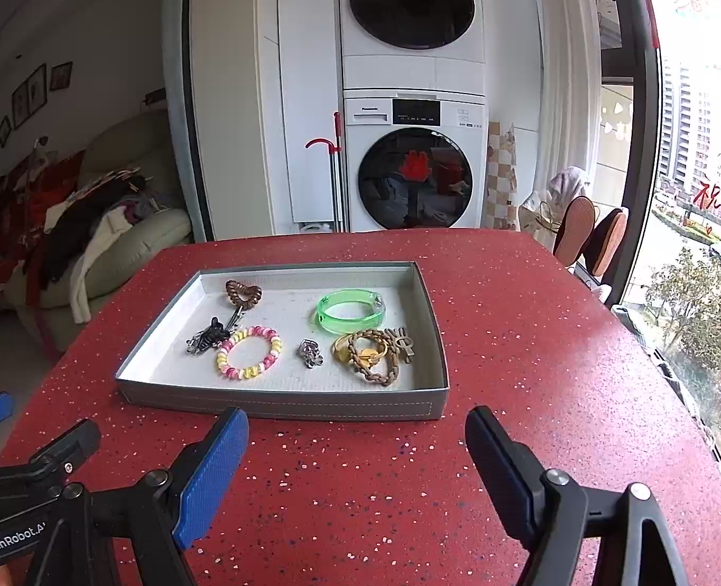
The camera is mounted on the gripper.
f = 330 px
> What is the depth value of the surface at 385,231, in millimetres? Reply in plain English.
The range from the camera to the surface at 385,231 is 597 millimetres.
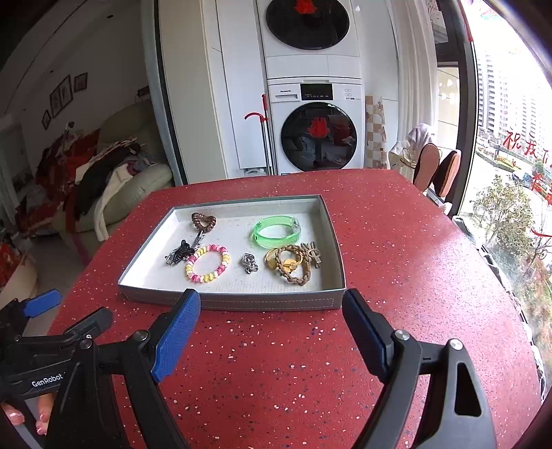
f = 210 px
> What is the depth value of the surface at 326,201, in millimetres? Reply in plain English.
The range from the camera to the surface at 326,201 is 415 millimetres.
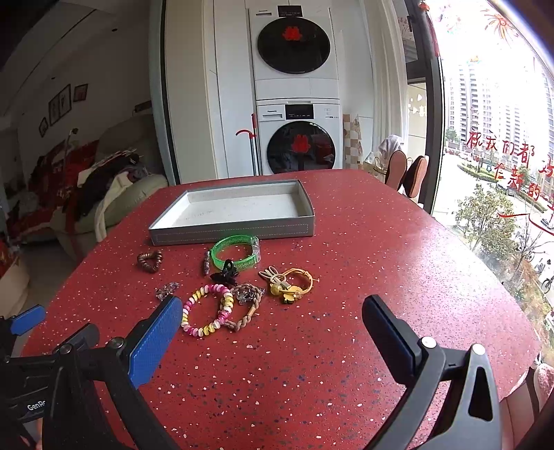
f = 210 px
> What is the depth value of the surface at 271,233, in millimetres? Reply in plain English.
The range from the camera to the surface at 271,233 is 341 millimetres.
